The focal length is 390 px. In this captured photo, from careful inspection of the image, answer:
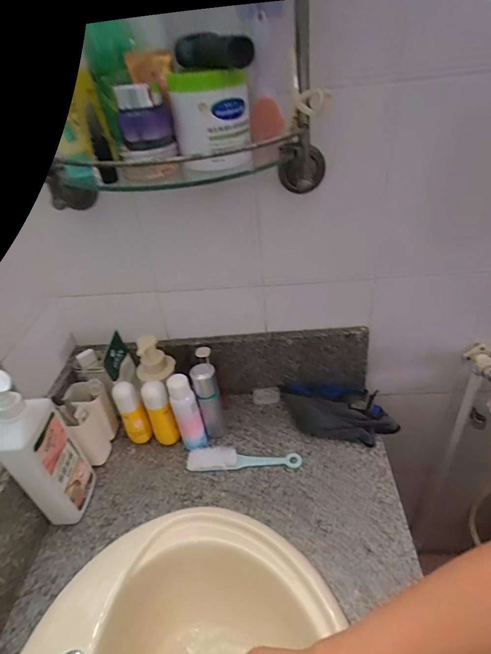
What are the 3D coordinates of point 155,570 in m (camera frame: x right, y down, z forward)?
(-0.136, 0.366, 0.584)

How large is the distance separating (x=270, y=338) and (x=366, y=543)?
0.376 m

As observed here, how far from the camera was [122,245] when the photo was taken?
0.679 meters

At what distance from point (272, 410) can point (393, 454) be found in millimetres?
402

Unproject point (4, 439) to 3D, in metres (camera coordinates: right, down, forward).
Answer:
(-0.332, 0.155, 0.535)

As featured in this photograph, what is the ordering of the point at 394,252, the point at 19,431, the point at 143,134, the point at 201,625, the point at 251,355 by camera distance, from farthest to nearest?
1. the point at 251,355
2. the point at 394,252
3. the point at 201,625
4. the point at 19,431
5. the point at 143,134

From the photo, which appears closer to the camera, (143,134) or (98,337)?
(143,134)

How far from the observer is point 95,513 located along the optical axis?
673mm

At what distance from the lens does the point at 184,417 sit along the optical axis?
2.284 feet

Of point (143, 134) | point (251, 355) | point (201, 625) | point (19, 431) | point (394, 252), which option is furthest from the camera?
point (251, 355)

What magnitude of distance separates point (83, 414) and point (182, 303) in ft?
0.895

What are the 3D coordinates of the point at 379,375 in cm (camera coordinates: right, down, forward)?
(28.3, 10.2, 82.0)

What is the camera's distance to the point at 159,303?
0.745 meters

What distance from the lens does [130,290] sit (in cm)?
73.3

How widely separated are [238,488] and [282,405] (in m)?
0.198

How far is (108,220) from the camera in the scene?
65.0 centimetres

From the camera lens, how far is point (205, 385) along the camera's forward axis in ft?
2.255

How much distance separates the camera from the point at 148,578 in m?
0.577

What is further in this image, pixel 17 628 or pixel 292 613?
pixel 292 613

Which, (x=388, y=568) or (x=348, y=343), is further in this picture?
(x=348, y=343)

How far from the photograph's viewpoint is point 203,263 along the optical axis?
0.702m

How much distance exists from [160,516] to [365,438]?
38.2 cm

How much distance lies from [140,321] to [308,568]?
0.525 m
